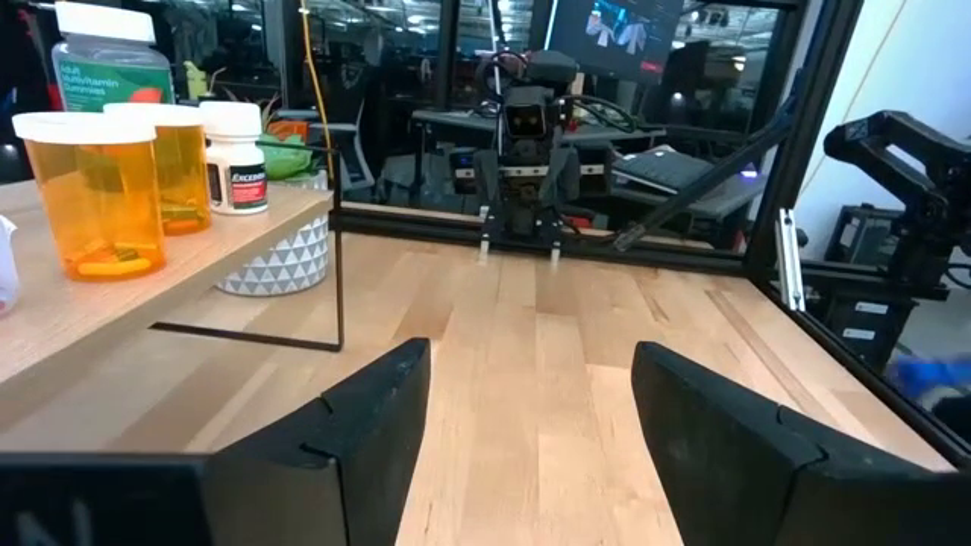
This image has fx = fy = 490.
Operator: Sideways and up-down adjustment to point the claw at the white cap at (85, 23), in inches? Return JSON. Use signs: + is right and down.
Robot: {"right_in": -10.4, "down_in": -4.0}
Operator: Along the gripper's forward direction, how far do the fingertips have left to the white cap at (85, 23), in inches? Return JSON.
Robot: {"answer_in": 9.6}
